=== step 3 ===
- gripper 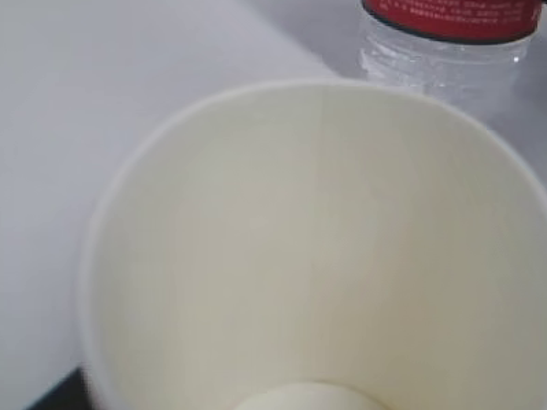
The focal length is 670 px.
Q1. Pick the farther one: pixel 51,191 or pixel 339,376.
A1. pixel 51,191

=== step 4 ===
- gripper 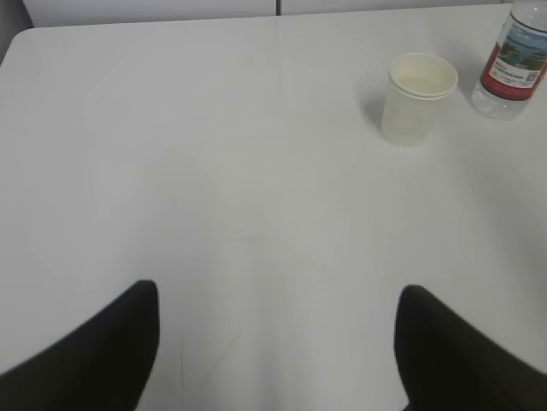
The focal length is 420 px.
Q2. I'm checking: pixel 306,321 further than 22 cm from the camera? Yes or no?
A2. yes

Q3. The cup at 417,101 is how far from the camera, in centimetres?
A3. about 44 cm

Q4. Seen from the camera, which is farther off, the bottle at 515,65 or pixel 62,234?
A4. the bottle at 515,65

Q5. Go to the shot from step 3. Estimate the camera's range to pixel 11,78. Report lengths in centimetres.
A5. about 28 cm

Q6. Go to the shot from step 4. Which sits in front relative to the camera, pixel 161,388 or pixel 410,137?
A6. pixel 161,388

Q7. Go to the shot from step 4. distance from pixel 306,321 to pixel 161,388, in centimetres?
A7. about 12 cm

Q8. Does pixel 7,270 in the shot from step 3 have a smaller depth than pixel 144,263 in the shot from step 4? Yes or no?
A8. yes

